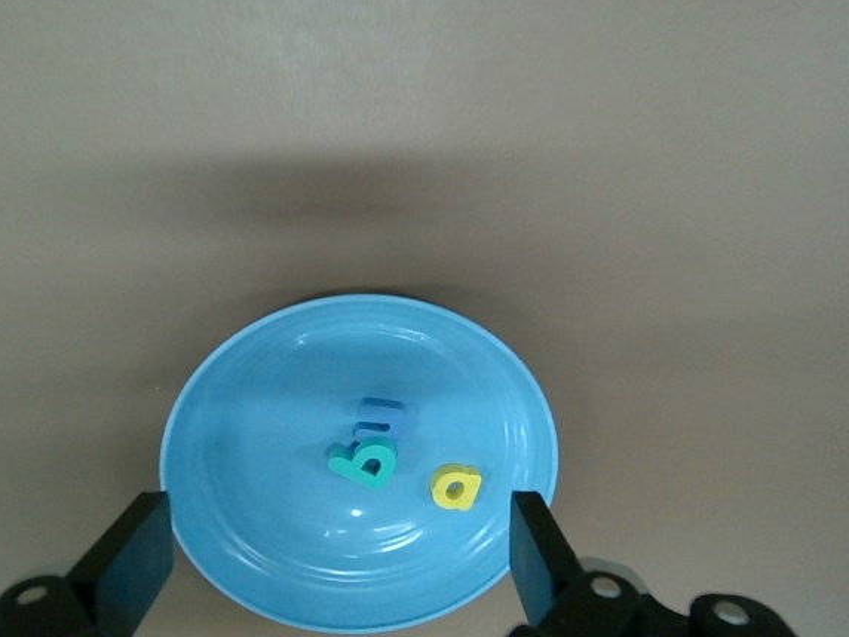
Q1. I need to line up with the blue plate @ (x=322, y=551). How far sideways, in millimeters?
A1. Just about 21 mm to the left.

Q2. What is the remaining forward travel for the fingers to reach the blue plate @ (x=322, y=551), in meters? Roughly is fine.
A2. Close to 0.15 m.

